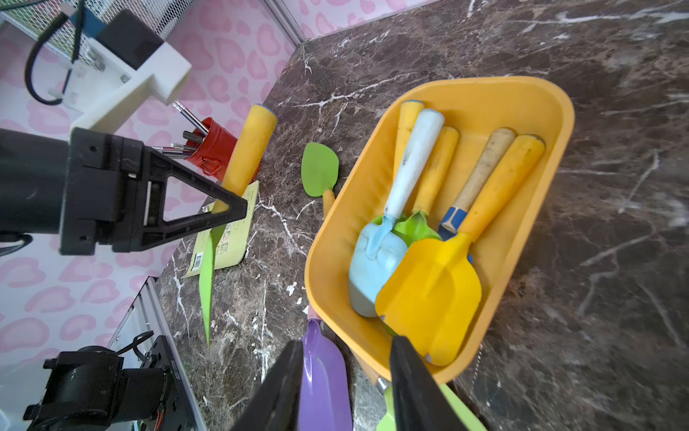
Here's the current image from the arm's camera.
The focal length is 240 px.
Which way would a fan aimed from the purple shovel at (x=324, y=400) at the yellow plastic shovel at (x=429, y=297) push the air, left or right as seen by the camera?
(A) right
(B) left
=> (A)
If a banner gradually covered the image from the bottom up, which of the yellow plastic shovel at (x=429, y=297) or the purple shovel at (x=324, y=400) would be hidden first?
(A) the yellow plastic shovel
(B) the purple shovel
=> (B)
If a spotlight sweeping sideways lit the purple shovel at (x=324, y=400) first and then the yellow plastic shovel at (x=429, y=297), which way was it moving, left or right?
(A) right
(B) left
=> (A)
